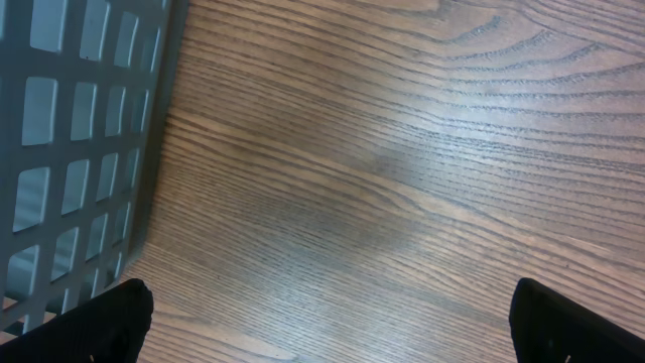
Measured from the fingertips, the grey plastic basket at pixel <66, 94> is 13 centimetres away.
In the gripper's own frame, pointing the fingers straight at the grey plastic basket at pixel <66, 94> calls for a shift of 10 centimetres left and 5 centimetres up.
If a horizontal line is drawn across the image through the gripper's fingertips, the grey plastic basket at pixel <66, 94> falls above it.
